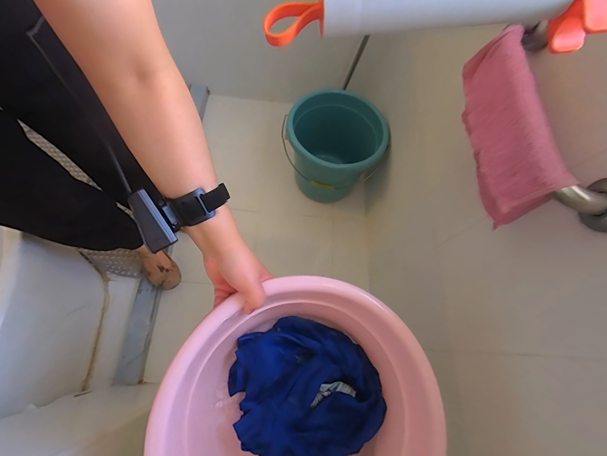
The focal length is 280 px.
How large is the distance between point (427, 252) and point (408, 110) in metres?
0.447

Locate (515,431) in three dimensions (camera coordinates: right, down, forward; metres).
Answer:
(0.308, 0.295, 0.412)

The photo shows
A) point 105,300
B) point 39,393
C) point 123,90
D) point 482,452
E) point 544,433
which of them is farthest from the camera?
point 105,300

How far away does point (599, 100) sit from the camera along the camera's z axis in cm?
37.6

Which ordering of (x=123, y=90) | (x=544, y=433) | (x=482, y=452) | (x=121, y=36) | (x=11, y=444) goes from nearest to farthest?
(x=121, y=36), (x=123, y=90), (x=544, y=433), (x=482, y=452), (x=11, y=444)

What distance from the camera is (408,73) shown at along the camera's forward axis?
32.19 inches

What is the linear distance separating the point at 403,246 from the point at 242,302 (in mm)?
789

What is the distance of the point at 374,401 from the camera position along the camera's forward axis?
41.1cm

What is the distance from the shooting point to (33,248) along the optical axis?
2.139 ft

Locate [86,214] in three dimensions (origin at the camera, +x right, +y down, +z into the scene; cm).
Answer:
(-52.5, -3.3, 68.7)

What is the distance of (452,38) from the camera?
1.933 feet

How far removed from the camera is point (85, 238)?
0.702 m

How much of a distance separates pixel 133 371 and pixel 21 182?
24.15 inches

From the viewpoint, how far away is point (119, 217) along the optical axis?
77.6cm

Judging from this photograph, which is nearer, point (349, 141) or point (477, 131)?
point (477, 131)

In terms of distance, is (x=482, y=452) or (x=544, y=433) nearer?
(x=544, y=433)

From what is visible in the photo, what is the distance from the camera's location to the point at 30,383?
63.0cm

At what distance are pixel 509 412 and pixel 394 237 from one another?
656 millimetres

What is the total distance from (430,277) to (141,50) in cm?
96.0

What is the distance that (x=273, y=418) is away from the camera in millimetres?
380

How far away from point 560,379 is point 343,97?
1045 mm

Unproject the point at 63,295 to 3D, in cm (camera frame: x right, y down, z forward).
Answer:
(-67.4, 19.1, 79.9)

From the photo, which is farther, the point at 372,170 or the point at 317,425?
the point at 372,170
